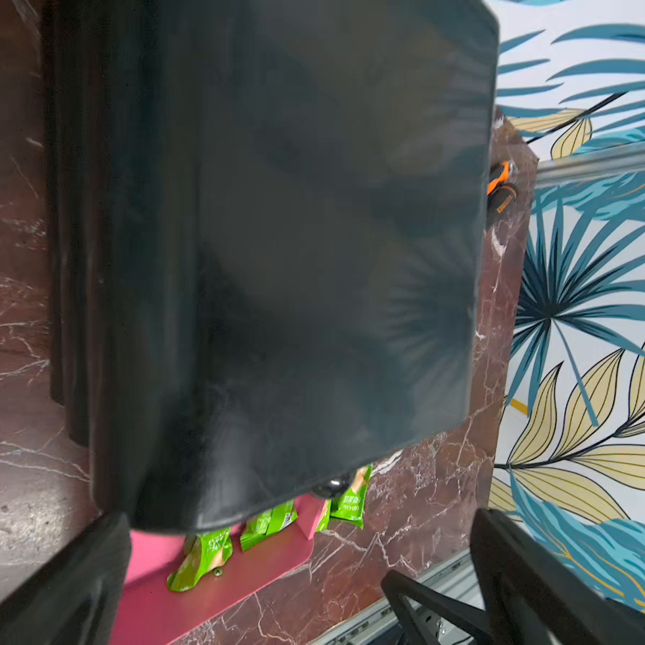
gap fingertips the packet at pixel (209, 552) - 20 cm
